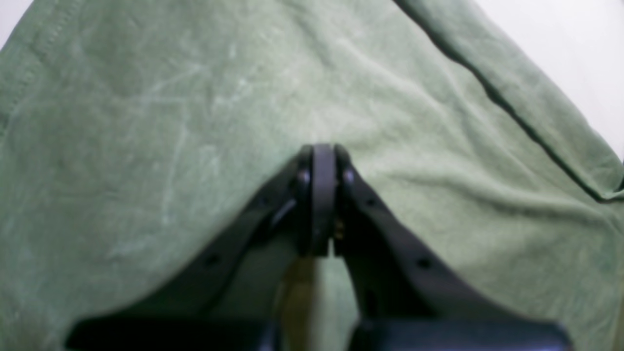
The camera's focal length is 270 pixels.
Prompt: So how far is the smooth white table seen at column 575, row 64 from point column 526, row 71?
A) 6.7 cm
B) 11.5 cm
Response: A

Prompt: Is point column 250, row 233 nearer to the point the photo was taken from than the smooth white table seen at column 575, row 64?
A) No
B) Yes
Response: B

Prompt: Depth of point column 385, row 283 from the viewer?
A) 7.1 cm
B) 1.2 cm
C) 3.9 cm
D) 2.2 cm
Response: A

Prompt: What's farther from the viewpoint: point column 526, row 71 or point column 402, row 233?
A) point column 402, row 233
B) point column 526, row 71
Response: B

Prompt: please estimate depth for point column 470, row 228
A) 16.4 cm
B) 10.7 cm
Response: A

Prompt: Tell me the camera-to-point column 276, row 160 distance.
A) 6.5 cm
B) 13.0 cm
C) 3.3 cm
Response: B

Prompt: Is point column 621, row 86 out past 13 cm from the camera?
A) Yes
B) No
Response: A

